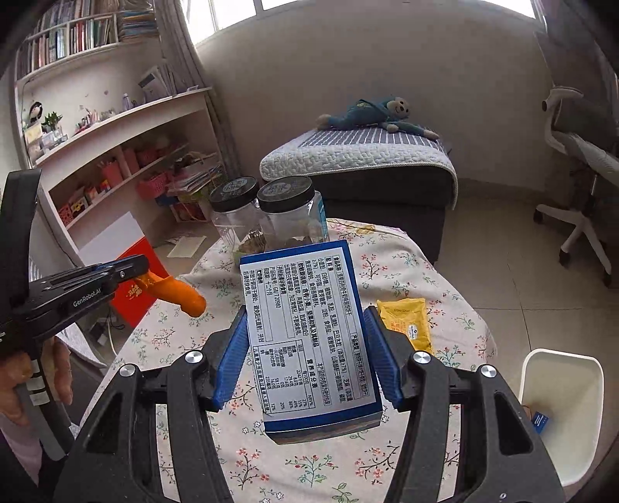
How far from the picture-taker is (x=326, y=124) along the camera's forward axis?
816 millimetres

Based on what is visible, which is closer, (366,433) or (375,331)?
(375,331)

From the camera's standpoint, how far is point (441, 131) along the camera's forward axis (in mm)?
913

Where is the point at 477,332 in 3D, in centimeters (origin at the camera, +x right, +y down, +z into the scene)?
(24.3, 11.4, 27.0)

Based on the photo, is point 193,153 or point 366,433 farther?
point 193,153

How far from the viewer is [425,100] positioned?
0.843 metres

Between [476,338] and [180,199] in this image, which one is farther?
[180,199]

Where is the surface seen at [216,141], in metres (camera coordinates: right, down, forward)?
(-0.542, -0.646, 1.206)

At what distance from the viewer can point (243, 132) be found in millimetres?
1244

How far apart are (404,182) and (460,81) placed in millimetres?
773

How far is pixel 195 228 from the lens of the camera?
125.0 centimetres

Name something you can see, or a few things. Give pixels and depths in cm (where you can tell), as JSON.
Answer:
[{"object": "white bin", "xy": [561, 410]}, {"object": "blue-and-white box", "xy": [306, 333], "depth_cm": 10.2}, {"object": "orange peel", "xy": [178, 296]}, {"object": "floral-cloth table", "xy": [442, 316], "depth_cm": 30.8}]

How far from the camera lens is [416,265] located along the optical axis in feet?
1.361

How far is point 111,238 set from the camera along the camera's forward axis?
565 mm

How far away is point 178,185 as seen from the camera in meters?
1.081

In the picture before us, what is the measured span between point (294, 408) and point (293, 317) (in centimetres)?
4.2

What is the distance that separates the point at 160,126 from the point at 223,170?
1.640 feet

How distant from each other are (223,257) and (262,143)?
992mm
